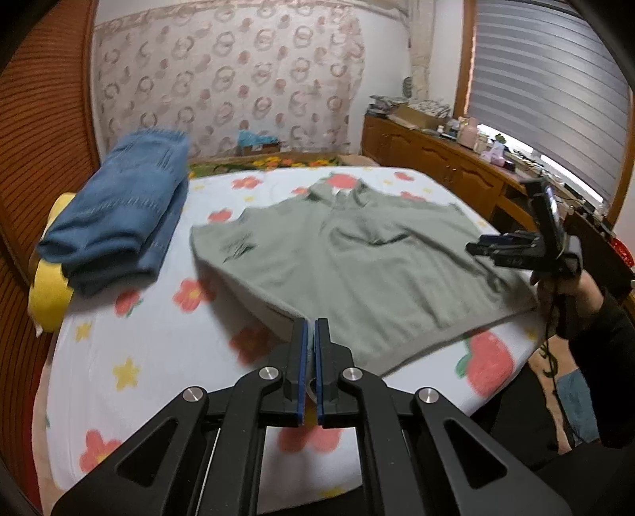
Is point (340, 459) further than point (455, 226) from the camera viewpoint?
No

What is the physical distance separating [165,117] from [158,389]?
2052 millimetres

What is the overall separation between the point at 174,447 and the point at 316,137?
225.8cm

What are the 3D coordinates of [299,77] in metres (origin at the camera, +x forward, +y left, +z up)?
(1.572, 0.097, 1.551)

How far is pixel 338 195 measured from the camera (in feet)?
1.185

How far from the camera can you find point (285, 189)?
15.24 inches

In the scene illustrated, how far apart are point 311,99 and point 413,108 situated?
0.848 metres

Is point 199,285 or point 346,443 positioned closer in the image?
point 346,443

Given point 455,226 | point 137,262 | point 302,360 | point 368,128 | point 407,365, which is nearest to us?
point 302,360

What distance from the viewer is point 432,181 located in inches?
19.92

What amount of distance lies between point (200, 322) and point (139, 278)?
101 millimetres

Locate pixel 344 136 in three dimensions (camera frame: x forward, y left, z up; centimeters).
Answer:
(202.2, -30.4, 120.8)

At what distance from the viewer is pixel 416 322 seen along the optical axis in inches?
7.85

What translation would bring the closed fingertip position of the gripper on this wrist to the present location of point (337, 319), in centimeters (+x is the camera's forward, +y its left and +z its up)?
(6.7, -2.1, -0.8)

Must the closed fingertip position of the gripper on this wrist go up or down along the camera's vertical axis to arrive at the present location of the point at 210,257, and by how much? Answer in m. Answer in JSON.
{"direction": "up", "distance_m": 0.045}

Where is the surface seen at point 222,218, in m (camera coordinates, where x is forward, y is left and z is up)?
(0.312, 0.120, 0.067)

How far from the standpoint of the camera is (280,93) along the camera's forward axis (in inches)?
63.98

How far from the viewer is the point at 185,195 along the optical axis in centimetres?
34.5

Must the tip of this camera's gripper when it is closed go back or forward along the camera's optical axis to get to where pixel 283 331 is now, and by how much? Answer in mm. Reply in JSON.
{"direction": "forward", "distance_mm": 32}

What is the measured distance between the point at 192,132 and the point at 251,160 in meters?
0.839

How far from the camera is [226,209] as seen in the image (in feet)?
1.078

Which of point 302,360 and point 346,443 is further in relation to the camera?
point 346,443

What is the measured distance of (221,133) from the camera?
5.518 ft

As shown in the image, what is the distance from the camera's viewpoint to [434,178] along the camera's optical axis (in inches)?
58.27

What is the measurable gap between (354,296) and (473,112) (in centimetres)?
215.1

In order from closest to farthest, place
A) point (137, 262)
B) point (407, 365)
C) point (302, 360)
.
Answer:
point (302, 360) < point (407, 365) < point (137, 262)

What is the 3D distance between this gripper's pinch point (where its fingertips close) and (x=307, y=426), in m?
0.069
